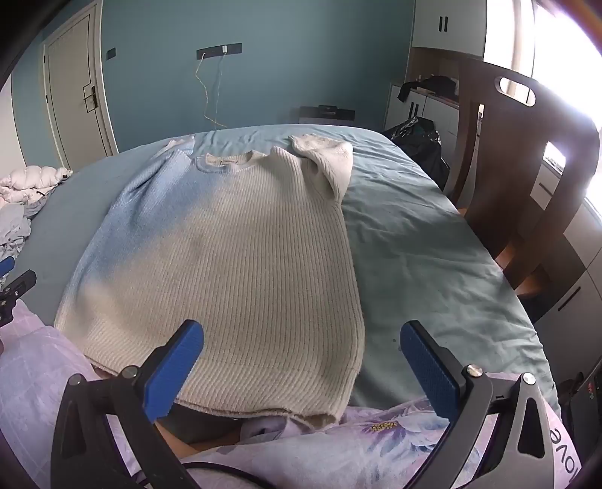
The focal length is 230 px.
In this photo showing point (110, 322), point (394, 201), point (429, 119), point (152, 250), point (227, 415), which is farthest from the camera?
point (429, 119)

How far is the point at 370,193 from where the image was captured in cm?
47.4

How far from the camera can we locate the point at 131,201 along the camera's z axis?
0.39 m

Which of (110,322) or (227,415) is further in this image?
(110,322)

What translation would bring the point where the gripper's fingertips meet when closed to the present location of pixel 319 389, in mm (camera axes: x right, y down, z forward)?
(15, 83, 58)

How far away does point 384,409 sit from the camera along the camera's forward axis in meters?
0.20

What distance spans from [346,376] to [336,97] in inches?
71.18

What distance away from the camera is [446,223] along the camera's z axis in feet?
1.36

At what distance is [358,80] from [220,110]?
1.05 metres

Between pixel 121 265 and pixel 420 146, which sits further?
pixel 420 146

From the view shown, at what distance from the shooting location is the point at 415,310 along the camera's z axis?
0.28 m

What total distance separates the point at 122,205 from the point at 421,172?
2.539 feet

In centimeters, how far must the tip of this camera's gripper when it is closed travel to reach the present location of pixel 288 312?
13.6

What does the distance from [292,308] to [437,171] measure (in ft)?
2.73

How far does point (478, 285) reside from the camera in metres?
0.31

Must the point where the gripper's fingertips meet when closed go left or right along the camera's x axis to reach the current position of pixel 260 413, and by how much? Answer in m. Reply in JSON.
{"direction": "left", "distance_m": 0.035}

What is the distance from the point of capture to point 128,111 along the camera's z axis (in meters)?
1.12

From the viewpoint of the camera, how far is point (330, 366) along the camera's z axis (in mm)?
213

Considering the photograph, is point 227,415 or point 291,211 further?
point 291,211

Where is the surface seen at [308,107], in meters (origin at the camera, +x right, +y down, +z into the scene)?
(0.051, -1.072, 1.378)

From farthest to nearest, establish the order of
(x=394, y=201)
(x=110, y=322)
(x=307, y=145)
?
1. (x=307, y=145)
2. (x=394, y=201)
3. (x=110, y=322)

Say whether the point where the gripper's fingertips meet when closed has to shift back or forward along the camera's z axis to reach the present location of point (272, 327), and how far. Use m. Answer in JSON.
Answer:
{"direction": "forward", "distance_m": 0.119}

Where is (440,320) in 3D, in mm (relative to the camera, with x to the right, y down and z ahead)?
(193, 86, 272)

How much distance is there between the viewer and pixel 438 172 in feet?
2.46

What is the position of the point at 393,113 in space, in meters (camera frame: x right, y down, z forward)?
(0.702, -1.112, 1.409)

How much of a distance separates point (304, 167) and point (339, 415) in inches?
18.36

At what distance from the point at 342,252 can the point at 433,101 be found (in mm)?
1280
